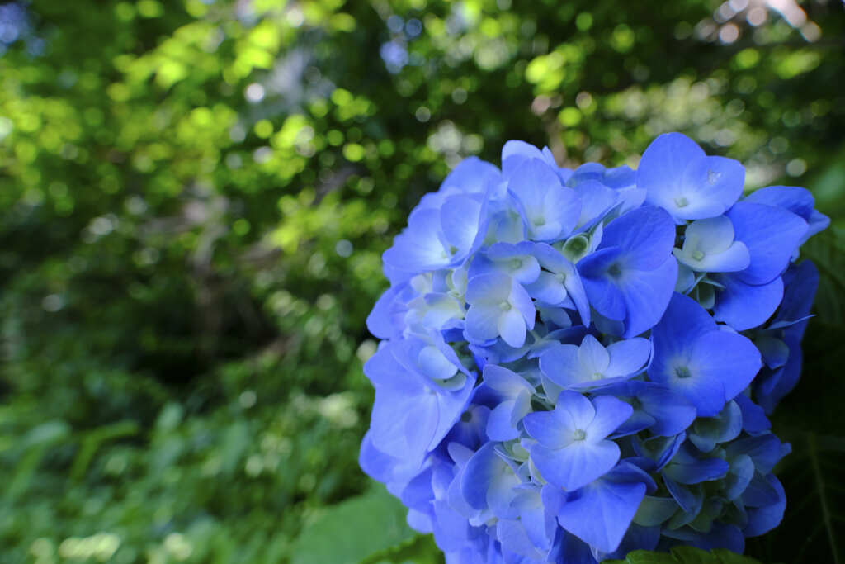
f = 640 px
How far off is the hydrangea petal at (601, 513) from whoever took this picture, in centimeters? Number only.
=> 18.2
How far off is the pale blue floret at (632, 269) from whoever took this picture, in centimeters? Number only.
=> 20.4
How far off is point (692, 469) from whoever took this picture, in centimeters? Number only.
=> 19.5
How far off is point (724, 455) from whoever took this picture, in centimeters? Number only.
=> 19.9
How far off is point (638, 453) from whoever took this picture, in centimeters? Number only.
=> 19.2
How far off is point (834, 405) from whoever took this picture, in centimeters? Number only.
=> 24.9
